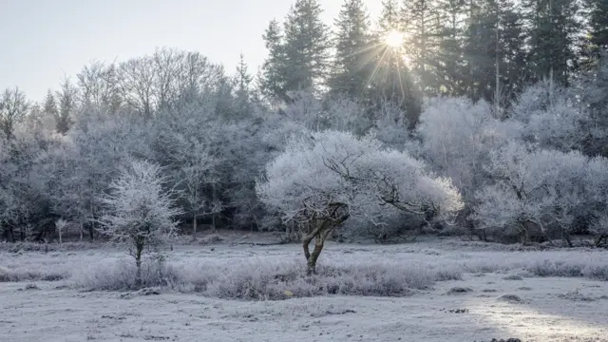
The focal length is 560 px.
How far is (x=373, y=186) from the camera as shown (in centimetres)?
2428

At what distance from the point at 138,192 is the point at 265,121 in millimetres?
37742

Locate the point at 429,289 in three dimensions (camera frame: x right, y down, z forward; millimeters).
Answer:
(4894, 4599, 21750)

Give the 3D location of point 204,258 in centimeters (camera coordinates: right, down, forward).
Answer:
(-624, 553, 3519)

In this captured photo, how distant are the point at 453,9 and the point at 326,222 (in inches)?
2050

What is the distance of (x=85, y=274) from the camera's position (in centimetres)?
2425

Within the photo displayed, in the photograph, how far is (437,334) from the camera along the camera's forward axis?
42.3ft

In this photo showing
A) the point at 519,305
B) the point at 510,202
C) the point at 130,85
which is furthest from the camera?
the point at 130,85

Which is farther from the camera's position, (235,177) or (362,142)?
(235,177)

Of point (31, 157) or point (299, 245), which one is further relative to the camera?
point (31, 157)

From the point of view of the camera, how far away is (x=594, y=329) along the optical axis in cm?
1305

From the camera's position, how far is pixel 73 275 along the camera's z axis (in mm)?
25359

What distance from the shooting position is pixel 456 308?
16828mm

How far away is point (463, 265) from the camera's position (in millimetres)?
28547

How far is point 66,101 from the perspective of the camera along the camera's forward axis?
71.2m

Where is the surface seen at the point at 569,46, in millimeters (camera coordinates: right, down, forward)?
(28422, -13372, 59875)

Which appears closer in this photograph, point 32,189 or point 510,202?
point 510,202

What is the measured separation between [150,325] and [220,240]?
37254 millimetres

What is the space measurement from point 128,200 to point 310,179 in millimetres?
8169

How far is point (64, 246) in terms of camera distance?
48.0 m

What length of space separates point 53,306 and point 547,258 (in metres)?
23.4

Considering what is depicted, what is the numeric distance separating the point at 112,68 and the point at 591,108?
53.7 metres

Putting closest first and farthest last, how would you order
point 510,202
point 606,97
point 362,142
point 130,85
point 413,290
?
1. point 413,290
2. point 362,142
3. point 510,202
4. point 606,97
5. point 130,85
